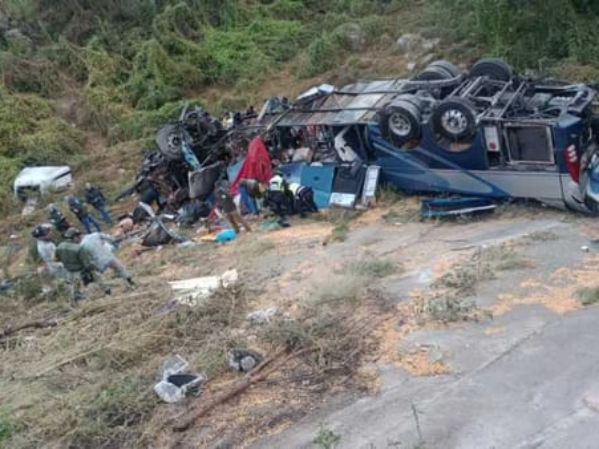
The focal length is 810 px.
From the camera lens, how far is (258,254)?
12.1 metres

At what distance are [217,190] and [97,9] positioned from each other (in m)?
13.8

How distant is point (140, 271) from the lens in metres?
12.4

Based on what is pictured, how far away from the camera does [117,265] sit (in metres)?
11.2

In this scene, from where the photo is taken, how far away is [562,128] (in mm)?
11226

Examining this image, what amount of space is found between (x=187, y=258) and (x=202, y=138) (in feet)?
12.2

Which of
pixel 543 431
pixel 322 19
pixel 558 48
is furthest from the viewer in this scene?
pixel 322 19

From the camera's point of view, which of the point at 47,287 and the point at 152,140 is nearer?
the point at 47,287

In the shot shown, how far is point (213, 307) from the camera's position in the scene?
9.32m

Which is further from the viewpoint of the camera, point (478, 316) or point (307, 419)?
point (478, 316)

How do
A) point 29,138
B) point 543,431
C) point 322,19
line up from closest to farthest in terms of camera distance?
point 543,431, point 29,138, point 322,19

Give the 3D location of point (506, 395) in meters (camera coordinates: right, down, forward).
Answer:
(1.77, 1.46, 6.87)

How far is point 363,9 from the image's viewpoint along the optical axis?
24.5m

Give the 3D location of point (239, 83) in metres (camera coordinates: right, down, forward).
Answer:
(-1.67, -3.95, 22.48)

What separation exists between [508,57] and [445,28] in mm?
3317

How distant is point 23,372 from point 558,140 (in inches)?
300

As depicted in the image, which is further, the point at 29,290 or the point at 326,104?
the point at 326,104

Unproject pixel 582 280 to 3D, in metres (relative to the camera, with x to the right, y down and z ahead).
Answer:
(3.22, 0.64, 9.19)

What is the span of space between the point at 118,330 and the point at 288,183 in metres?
5.50

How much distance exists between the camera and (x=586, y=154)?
11.8 metres

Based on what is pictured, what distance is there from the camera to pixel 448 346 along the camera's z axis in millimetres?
7862

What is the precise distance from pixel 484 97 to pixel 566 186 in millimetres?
2051

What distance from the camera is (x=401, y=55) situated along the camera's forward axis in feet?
69.8
